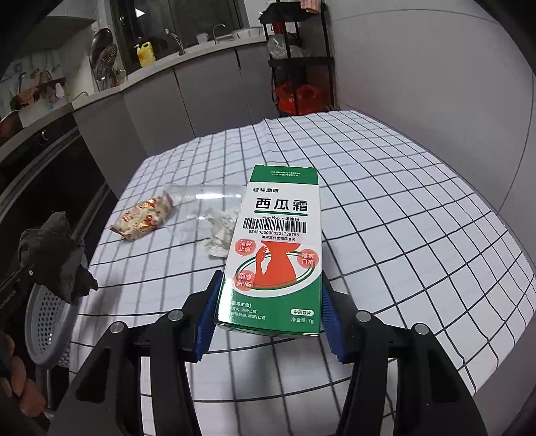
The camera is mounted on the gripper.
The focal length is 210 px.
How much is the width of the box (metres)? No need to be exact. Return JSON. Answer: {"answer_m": 0.05}
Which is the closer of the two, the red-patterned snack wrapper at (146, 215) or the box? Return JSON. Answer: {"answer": "box"}
